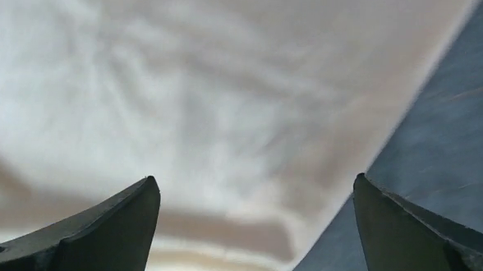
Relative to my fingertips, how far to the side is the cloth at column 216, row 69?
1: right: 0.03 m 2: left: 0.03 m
2
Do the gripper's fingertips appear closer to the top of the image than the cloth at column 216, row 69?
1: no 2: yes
1
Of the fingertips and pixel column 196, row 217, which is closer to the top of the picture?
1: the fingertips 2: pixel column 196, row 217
1
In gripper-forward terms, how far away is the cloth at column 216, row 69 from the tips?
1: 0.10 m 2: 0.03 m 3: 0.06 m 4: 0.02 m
1
